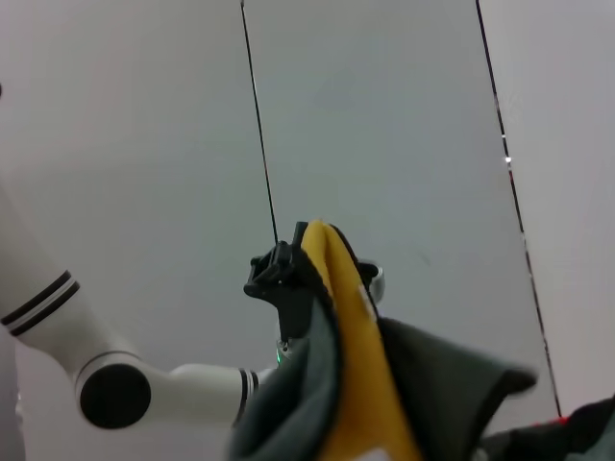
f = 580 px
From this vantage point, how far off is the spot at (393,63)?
The depth is 97.4 centimeters.
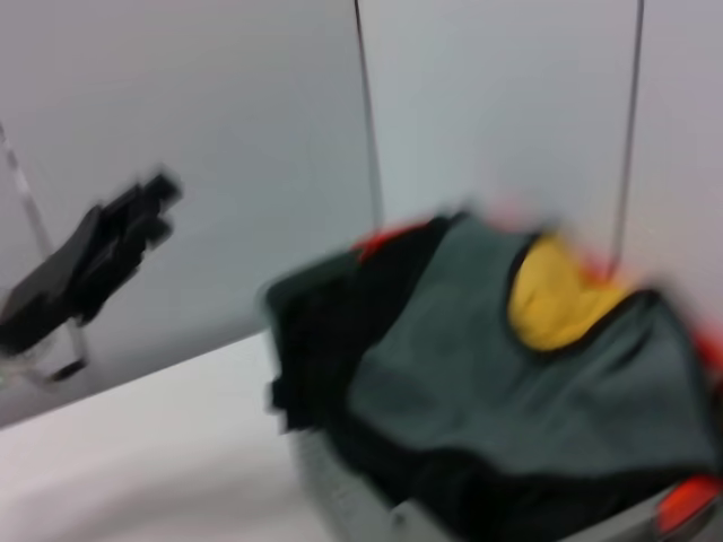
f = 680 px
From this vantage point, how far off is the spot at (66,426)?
The depth is 75.3 centimeters.
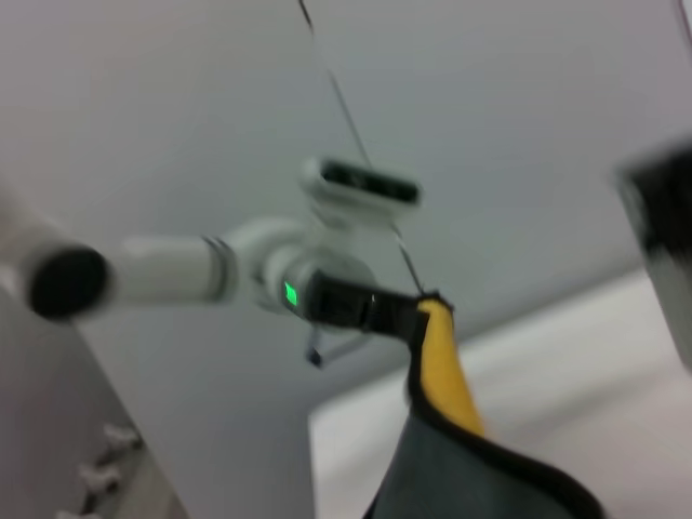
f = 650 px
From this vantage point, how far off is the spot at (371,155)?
The depth is 76.7 centimeters.
